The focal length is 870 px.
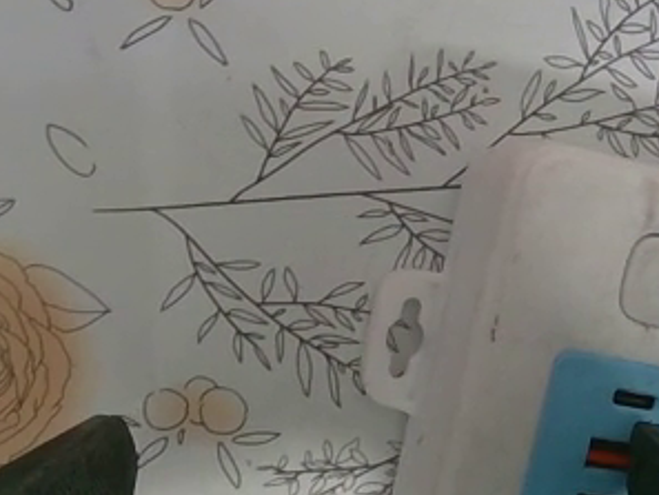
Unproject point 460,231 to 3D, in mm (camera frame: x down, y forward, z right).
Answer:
(-3, 165, 25)

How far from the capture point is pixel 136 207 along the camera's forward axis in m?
0.159

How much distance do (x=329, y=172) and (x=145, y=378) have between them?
0.169 feet

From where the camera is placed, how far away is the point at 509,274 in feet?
0.457

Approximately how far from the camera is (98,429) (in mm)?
136

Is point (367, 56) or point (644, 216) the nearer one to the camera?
point (644, 216)

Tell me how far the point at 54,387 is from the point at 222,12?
7.4cm

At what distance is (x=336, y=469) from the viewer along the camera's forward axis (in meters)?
0.169

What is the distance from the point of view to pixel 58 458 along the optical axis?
0.392 feet

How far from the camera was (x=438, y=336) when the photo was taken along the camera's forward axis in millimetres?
166

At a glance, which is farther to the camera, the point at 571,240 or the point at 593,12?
the point at 593,12

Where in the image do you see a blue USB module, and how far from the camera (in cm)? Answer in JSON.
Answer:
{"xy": [615, 451], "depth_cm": 14.4}

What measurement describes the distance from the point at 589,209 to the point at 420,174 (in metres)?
0.038

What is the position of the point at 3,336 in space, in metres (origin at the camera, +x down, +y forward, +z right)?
(0.016, 0.157, -0.058)

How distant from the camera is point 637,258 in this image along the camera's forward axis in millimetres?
142

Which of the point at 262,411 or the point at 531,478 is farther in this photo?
the point at 262,411

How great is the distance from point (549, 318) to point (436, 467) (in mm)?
32

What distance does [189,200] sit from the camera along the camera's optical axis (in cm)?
16.1

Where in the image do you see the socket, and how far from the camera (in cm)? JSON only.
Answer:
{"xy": [555, 294], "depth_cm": 14.0}
